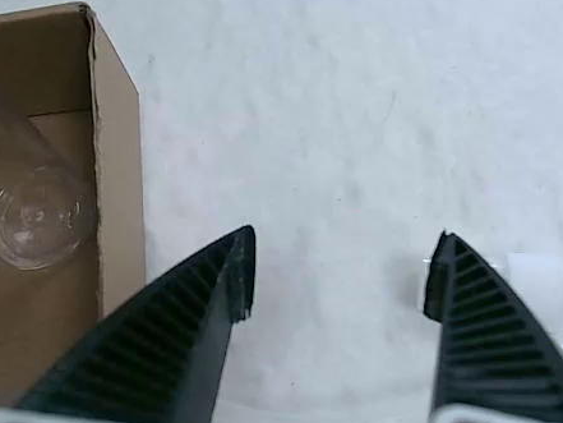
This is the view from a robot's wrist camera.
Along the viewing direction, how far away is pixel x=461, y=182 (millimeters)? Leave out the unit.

204

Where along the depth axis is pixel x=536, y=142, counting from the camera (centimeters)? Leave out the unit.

20.8

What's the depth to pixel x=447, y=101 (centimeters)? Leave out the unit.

21.7

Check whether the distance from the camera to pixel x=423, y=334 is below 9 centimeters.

nope

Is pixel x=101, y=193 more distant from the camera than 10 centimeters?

yep

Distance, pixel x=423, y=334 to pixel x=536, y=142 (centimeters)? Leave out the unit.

8.3

